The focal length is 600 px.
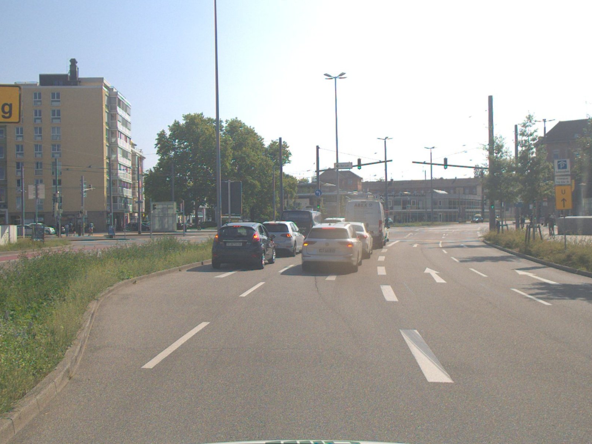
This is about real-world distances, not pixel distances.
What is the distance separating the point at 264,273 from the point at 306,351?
10.3 m

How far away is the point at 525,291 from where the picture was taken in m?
13.7

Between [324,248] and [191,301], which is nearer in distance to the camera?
[191,301]

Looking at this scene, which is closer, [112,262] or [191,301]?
[191,301]

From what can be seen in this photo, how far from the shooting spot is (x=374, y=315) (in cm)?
986

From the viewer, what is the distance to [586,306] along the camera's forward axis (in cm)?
1122

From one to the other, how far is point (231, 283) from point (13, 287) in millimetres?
5910

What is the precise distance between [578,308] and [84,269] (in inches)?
378

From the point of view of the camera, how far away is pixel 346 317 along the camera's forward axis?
32.0 feet

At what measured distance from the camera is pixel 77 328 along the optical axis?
6.78m

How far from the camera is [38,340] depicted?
6.06 m

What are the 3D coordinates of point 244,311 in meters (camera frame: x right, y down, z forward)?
(-0.88, 1.44, 10.11)

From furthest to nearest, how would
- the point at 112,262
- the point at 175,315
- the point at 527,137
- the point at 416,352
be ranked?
the point at 527,137 → the point at 112,262 → the point at 175,315 → the point at 416,352

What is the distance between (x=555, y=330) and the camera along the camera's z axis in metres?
8.73

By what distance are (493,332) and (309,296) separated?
438cm

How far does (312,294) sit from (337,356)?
574 cm

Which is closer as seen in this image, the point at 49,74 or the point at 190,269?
the point at 49,74

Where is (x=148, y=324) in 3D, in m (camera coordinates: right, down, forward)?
(-2.19, 1.45, 8.78)

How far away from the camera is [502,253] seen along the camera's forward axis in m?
28.3

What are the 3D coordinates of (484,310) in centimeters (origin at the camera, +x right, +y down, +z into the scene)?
(336, 150, 1071)

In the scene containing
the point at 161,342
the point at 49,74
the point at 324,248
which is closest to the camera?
the point at 49,74

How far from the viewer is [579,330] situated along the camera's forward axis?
8782 millimetres

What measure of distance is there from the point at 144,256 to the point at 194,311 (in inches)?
291
